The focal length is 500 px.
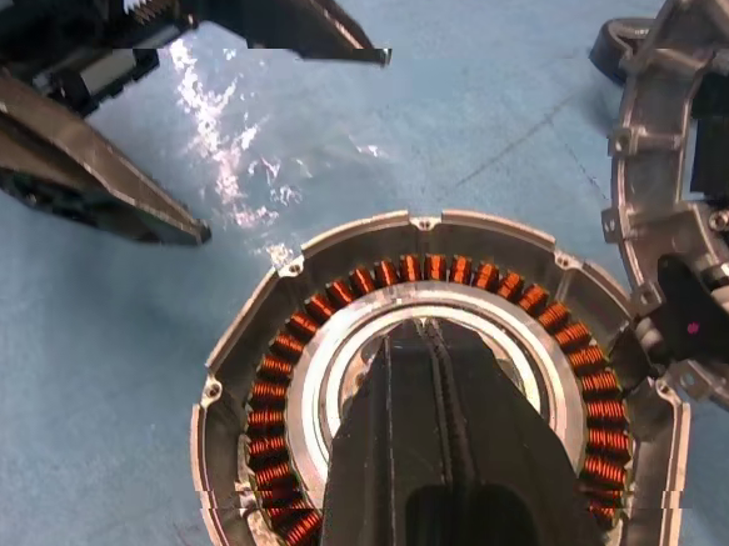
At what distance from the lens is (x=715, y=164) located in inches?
3.36

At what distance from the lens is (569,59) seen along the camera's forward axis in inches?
8.18

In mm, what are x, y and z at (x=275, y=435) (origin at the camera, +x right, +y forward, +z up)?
(-19, 103, -34)

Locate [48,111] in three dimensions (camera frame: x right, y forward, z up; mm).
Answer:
(-63, 99, 32)

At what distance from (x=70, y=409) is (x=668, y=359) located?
0.492ft

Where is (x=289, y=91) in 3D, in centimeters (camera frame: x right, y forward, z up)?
(-3.2, 21.4, 7.9)

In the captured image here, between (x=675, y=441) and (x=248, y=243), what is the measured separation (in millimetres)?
131

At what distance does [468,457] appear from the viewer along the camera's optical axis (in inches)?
2.40

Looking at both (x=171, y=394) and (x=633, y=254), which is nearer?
(x=633, y=254)

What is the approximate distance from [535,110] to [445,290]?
0.11m

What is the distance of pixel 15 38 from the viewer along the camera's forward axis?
12.0 centimetres

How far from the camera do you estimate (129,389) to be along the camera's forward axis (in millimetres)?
140

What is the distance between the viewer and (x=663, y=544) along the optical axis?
0.08 m

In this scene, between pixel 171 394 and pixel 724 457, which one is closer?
pixel 724 457

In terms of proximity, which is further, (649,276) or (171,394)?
(171,394)

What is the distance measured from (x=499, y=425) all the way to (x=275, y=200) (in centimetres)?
13.1

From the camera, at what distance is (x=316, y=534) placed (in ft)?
0.30

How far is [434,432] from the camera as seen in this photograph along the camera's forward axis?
0.07 m

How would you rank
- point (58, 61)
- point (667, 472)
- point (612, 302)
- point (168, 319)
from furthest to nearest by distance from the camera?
1. point (168, 319)
2. point (58, 61)
3. point (612, 302)
4. point (667, 472)

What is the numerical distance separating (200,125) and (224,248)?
0.231 ft

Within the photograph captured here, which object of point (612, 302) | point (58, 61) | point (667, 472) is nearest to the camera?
point (667, 472)

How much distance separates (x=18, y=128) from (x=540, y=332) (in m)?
0.12

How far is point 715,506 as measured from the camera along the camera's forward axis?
4.33 inches
